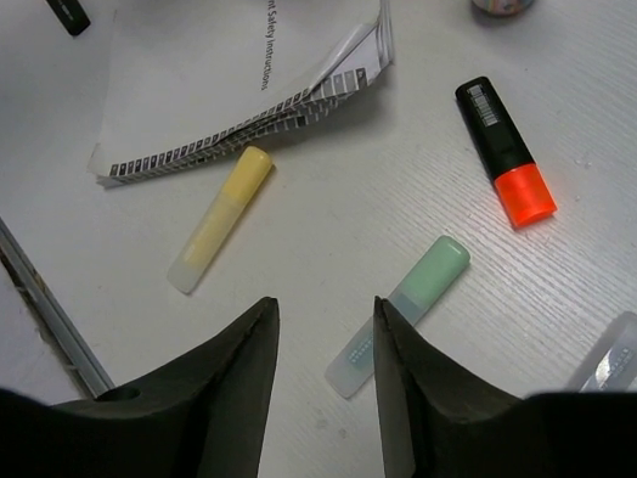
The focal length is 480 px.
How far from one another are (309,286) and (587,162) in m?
0.196

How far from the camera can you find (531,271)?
282 millimetres

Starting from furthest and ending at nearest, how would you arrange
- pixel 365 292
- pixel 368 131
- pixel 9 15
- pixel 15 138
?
pixel 9 15 → pixel 15 138 → pixel 368 131 → pixel 365 292

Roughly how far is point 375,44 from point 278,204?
128 mm

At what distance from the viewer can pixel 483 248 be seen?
0.296 meters

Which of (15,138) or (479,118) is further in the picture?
(15,138)

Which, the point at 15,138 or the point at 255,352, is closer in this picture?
the point at 255,352

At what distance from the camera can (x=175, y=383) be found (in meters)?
0.083

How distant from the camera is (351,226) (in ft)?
1.085

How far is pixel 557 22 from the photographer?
319mm

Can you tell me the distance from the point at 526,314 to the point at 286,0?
1.010 feet

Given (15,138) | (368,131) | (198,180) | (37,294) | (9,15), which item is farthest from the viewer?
(9,15)

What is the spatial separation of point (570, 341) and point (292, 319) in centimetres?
17.5

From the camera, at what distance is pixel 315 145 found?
358 millimetres

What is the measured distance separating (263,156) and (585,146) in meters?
0.217

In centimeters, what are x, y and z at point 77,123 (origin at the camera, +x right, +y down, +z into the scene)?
(-22.1, -10.6, 45.2)

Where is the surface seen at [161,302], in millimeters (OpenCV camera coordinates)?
(-120, 48, 368)

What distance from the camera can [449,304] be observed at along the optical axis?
0.293 m

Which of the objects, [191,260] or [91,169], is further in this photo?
[91,169]

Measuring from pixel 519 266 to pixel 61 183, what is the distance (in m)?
0.390

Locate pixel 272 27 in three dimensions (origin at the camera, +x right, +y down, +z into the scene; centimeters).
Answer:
(-3.6, -17.0, 39.1)

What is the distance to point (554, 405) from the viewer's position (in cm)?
3.2

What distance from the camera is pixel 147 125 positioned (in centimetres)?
40.7
